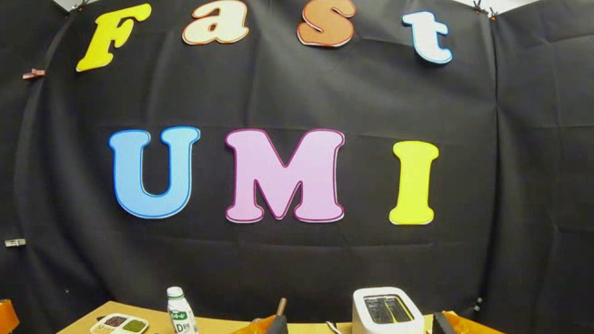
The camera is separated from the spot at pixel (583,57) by 60.0 cm.
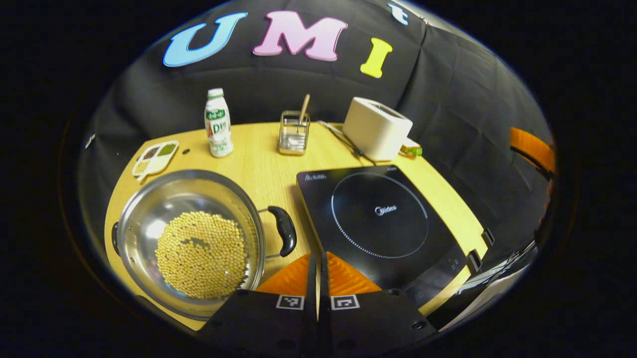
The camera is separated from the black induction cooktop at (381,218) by 23.1 cm.
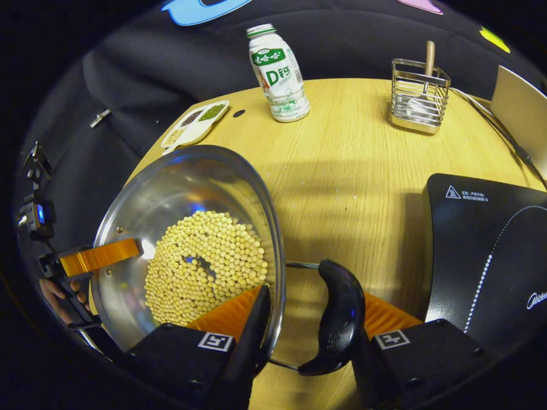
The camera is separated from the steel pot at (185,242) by 20.7 cm.
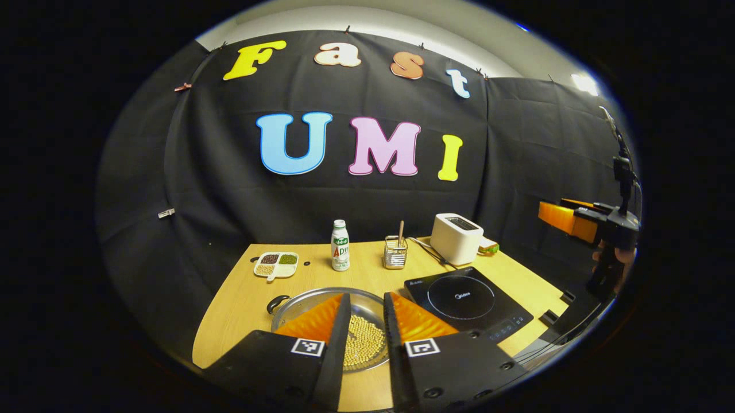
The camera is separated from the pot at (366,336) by 32.7 cm.
